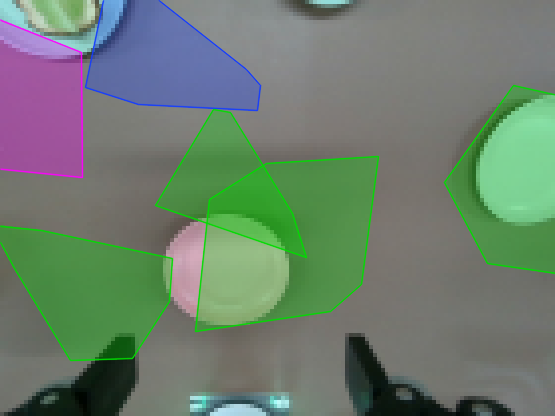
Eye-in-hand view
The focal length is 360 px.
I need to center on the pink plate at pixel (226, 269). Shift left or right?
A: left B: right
A
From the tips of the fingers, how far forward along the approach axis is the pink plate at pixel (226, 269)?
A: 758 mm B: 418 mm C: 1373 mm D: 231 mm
B
